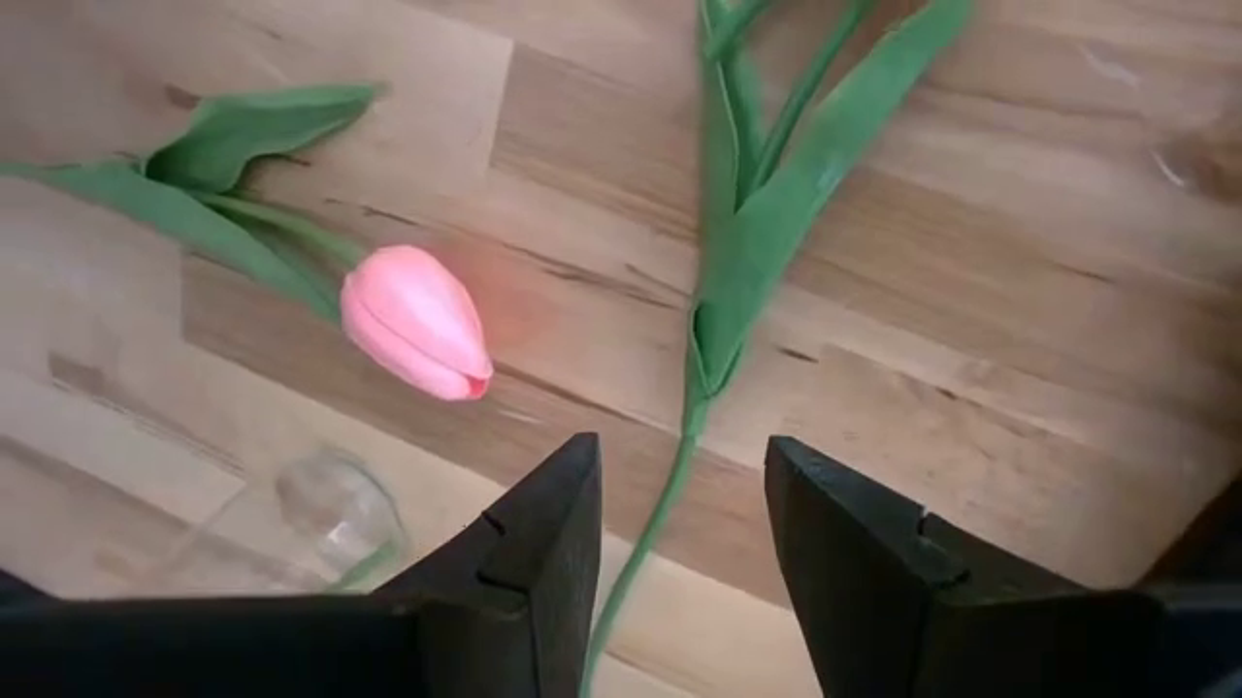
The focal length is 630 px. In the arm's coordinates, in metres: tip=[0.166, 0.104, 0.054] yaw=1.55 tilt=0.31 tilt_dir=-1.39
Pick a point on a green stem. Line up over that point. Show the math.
Green stem: pixel (728, 309)
Where the gripper would land: (739, 344)
Error right in the image: about -0.003 m
Error up in the image: about 0.010 m
Image right, in the arm's axes = (cos(yaw), sin(yaw)) = (cos(1.55), sin(1.55)) = (0.021, 1.000)
Image up, in the arm's axes = (-sin(yaw), cos(yaw)) = (-1.000, 0.021)
Move = error right * image right + error up * image up = -0.003 * (0.021, 1.000) + 0.010 * (-1.000, 0.021) = (-0.010, -0.003) m
Goal = tip + move = (0.166, 0.104) + (-0.010, -0.003) = (0.156, 0.101) m
Distance to move = sqrt((-0.010)^2 + (-0.003)^2) = 0.010 m
Lined up to begin with (within 0.02 m)? 0.010 < 0.02, so yes
